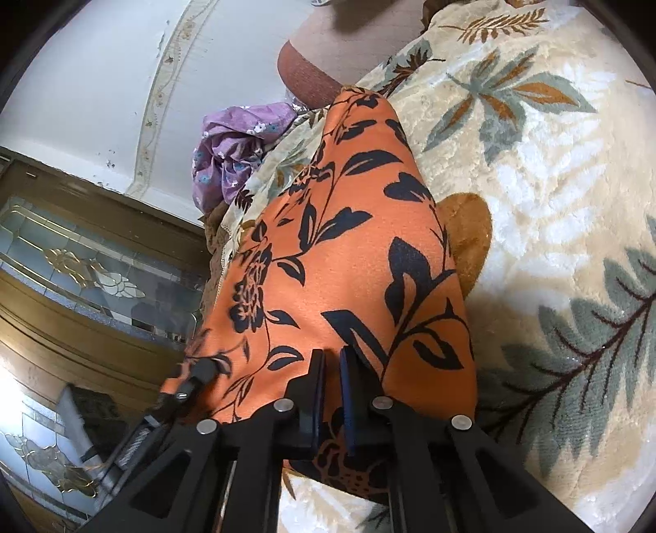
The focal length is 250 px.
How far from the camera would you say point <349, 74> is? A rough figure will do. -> 35 centimeters
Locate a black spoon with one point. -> I don't see the black spoon anywhere in the frame.
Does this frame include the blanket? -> yes
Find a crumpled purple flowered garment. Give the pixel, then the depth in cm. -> <238, 152>, 49 centimeters
